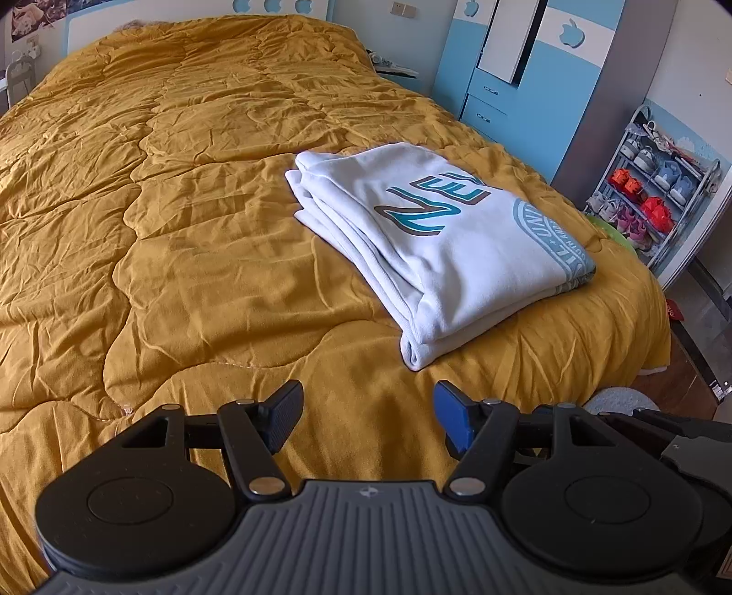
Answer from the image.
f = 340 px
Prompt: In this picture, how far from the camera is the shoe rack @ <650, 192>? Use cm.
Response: In this image, the depth of the shoe rack @ <650, 192> is roughly 117.7 cm.

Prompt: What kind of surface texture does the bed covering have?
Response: It is wrinkled and puffy, with wavy quilted stitching lines.

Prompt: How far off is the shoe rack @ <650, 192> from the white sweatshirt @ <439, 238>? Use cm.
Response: The white sweatshirt @ <439, 238> and the shoe rack @ <650, 192> are 165.5 cm apart.

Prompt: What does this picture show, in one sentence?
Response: It shows a bedroom seen from a gripper's camera, with a folded white piece of clothing on a mustard-coloured bed.

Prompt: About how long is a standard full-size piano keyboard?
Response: A standard 88-key piano keyboard is about 1.2 metres (4 feet) long.

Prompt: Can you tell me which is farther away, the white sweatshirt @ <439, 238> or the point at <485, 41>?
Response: Of the white sweatshirt @ <439, 238> and the point at <485, 41>, the more remote from the camera is the point at <485, 41>.

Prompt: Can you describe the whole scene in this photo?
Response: A folded white garment with printed lettering lies on a bed covered by a mustard-coloured quilt. Behind the bed are blue and white cabinets and a rack filled with shoes. Dark gripper parts with blue-grey tips reach in from the bottom of the view.

